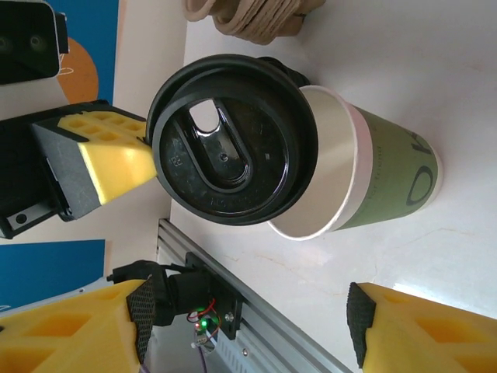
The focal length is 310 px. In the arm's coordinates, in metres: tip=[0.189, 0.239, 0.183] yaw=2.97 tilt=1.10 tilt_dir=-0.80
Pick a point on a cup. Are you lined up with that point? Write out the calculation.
Cup: at (378, 171)
Going straight down, the gripper lands at: (488, 255)
Error right in the image ≈ -0.013 m
Error up in the image ≈ 0.046 m
Image right, in the arm's axes = (cos(yaw), sin(yaw)) = (cos(2.97), sin(2.97)) = (-0.985, 0.171)
Image up, in the arm's axes = (-sin(yaw), cos(yaw)) = (-0.171, -0.985)
Move = error right × image right + error up × image up = -0.013 × (-0.985, 0.171) + 0.046 × (-0.171, -0.985) = (0.005, -0.048) m
New position = tip + move = (0.189, 0.239) + (0.005, -0.048) = (0.194, 0.191) m
Length of the move = √(0.005² + (-0.048)²) = 0.048 m
Lined up (within 0.02 m)? 0.048 ≥ 0.02, so no
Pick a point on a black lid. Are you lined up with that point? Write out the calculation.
Black lid: at (238, 174)
Going straight down, the gripper lands at: (488, 255)
Error right in the image ≈ -0.042 m
Error up in the image ≈ 0.043 m
Image right, in the arm's axes = (cos(yaw), sin(yaw)) = (cos(2.97), sin(2.97)) = (-0.985, 0.171)
Image up, in the arm's axes = (-sin(yaw), cos(yaw)) = (-0.171, -0.985)
Move = error right × image right + error up × image up = -0.042 × (-0.985, 0.171) + 0.043 × (-0.171, -0.985) = (0.034, -0.050) m
New position = tip + move = (0.189, 0.239) + (0.034, -0.050) = (0.223, 0.189) m
Length of the move = √(0.034² + (-0.050)²) = 0.060 m
Lined up (within 0.02 m)? 0.060 ≥ 0.02, so no
